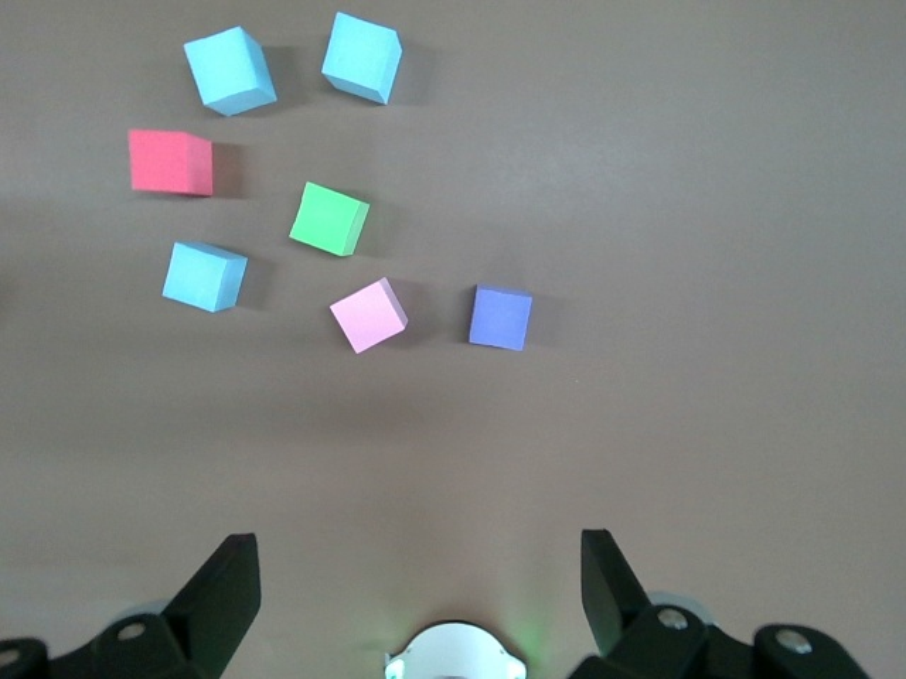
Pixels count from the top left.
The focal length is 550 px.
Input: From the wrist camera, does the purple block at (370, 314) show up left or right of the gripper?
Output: left
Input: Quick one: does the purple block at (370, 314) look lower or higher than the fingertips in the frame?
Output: higher
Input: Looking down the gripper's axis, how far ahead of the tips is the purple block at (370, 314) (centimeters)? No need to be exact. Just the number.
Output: 44
